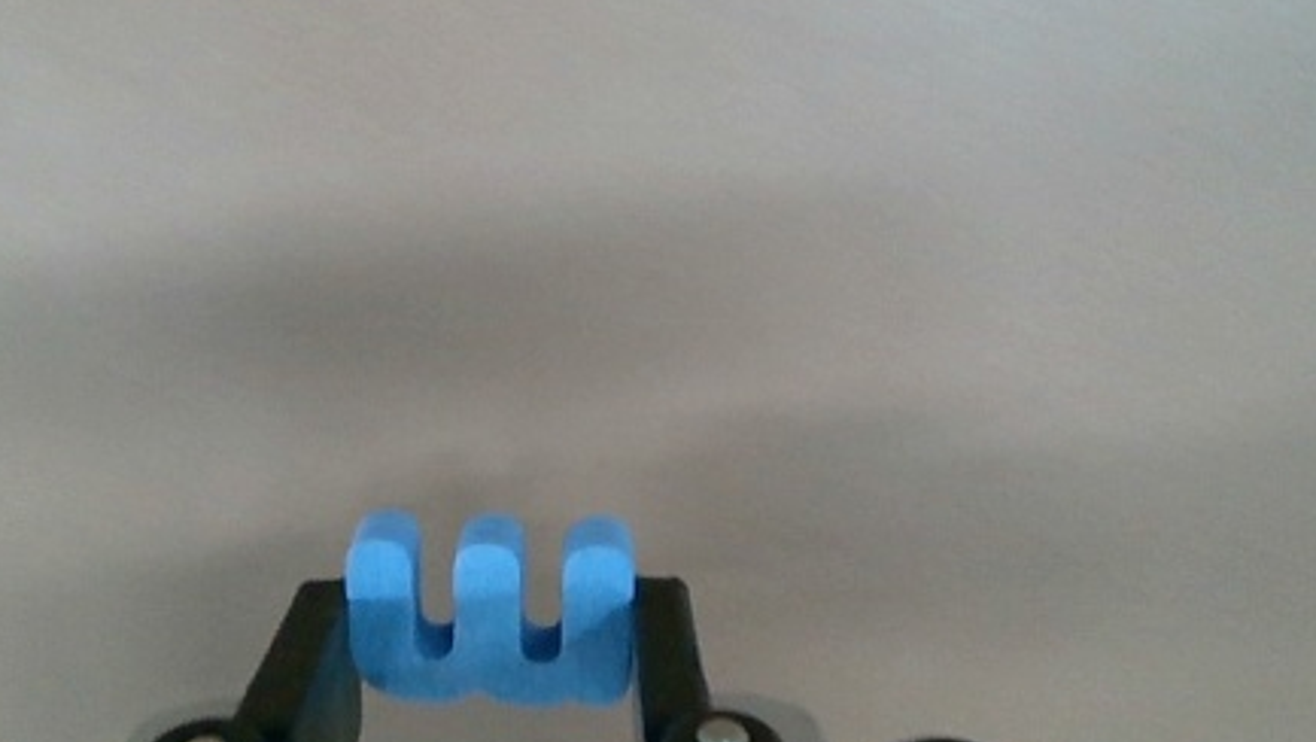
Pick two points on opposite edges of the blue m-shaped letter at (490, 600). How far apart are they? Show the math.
Physical size ≈ 2.3 cm
Endpoints: (488, 696), (493, 514)
Size in pixels = √((493 - 488)² + (696 - 514)²) = 182 px
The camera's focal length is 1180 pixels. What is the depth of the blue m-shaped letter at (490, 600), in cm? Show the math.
Depth = focal length × physical size / size in pixels = 1180 × 2.3 / 182 = 14.9 cm
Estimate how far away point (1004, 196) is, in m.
0.199
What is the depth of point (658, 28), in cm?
20.3
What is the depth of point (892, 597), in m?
0.207
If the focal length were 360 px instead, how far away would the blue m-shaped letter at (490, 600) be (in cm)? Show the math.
Depth = focal length × physical size / size in pixels = 360 × 2.3 / 182 = 4.5 cm
